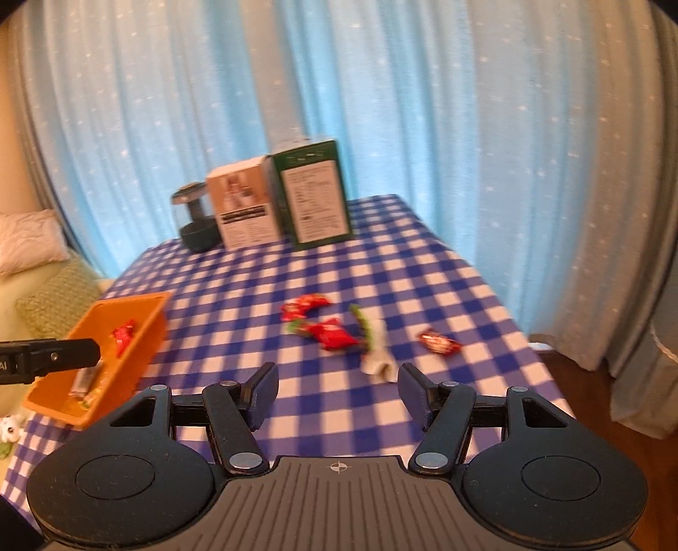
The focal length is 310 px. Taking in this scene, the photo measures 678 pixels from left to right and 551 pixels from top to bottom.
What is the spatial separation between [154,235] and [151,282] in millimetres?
600

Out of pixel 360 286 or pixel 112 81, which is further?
pixel 112 81

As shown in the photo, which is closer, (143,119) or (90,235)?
(143,119)

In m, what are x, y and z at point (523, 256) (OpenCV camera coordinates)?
(0.574, -0.114, 0.856)

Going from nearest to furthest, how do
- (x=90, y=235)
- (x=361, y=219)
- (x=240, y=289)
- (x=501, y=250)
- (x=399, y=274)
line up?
(x=399, y=274) < (x=240, y=289) < (x=361, y=219) < (x=501, y=250) < (x=90, y=235)

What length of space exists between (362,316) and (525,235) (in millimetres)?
720

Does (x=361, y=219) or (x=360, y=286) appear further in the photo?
(x=361, y=219)

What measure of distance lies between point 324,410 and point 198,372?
192mm

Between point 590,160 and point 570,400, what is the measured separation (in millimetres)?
893

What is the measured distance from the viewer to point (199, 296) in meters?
0.558

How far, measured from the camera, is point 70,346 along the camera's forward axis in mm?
147

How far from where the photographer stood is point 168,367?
0.412 meters

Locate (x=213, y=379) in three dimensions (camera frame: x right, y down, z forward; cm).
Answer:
(-16.3, 11.1, 38.1)

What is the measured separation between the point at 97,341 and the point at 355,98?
808 millimetres

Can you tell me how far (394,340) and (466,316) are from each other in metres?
0.103

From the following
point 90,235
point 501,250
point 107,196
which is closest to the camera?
point 501,250

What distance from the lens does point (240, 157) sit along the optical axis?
90.6 cm

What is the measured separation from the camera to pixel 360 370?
0.357 meters

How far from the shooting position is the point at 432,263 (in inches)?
19.95

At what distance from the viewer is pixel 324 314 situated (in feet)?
1.489

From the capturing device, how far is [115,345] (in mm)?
470

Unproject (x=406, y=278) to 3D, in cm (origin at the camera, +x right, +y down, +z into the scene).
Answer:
(10.7, -2.3, 48.8)

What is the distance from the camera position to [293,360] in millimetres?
388
